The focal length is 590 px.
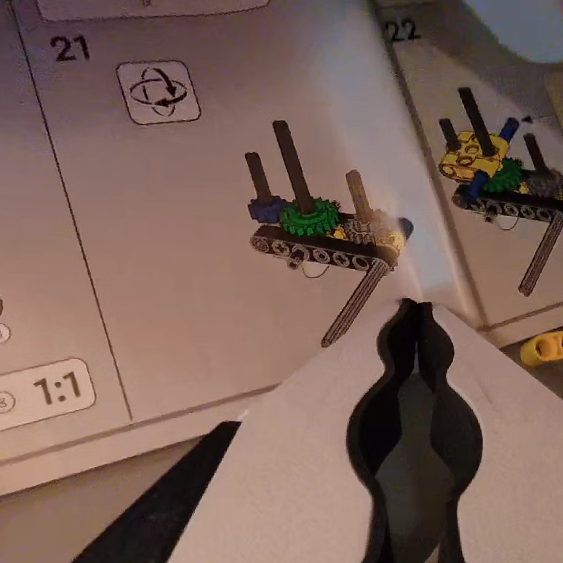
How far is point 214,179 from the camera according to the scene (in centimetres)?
15.6

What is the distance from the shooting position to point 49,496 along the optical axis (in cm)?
12.8

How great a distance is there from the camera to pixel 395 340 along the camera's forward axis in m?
0.123

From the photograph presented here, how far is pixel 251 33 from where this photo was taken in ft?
0.554

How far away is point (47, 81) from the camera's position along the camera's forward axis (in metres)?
0.159

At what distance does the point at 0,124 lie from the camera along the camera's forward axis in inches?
6.09

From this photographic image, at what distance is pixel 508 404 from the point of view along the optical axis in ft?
0.306
